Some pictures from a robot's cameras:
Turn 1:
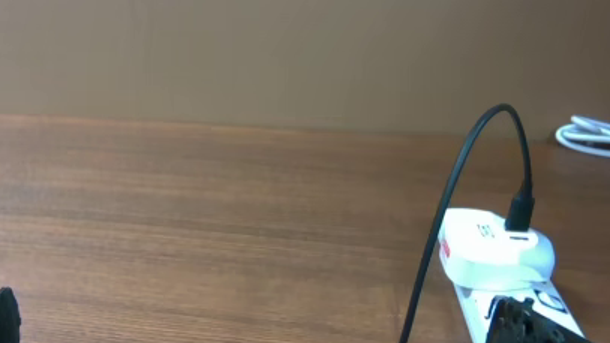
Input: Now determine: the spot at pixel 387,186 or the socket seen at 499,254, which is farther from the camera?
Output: spot at pixel 387,186
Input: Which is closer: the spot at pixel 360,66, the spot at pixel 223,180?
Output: spot at pixel 223,180
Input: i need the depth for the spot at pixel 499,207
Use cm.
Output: 50.0
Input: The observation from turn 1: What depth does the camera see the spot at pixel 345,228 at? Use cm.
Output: 44.8
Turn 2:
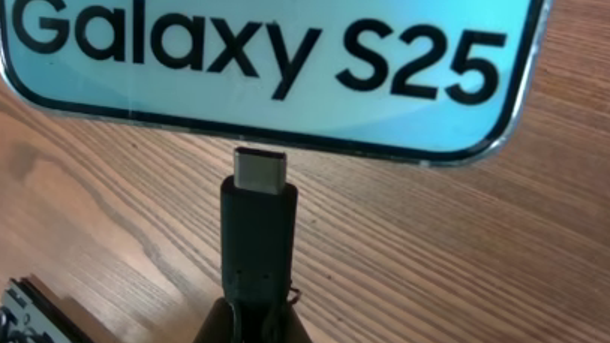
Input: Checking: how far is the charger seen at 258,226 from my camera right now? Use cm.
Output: 8.5
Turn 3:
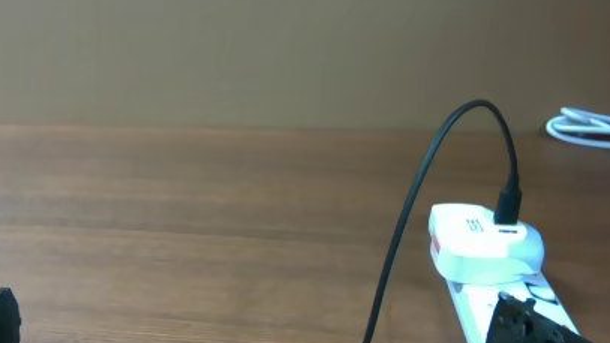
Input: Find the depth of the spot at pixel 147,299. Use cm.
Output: 35.7
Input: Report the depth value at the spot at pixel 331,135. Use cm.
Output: 62.6
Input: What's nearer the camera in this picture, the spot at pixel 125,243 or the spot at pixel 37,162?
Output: spot at pixel 125,243
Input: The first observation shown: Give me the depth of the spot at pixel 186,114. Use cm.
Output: 63.2
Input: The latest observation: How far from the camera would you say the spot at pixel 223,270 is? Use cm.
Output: 39.0
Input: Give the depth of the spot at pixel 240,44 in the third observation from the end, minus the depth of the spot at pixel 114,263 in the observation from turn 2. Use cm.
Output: 13.3
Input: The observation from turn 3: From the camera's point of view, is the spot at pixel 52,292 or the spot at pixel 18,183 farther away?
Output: spot at pixel 18,183
